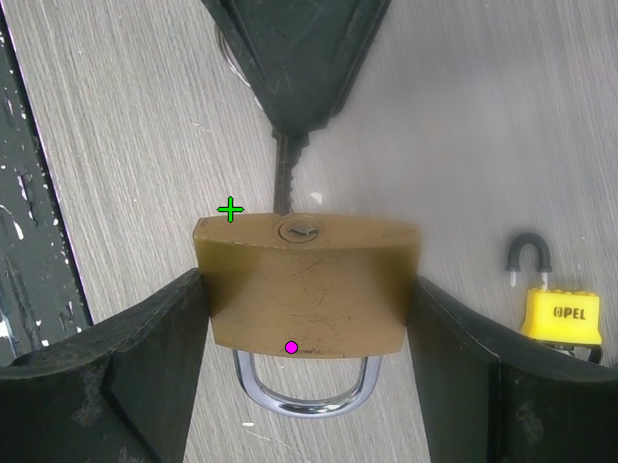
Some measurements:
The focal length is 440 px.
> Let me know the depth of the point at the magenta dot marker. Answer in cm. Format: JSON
{"estimate_cm": 14.7}
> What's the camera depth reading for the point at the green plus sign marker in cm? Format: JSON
{"estimate_cm": 32.7}
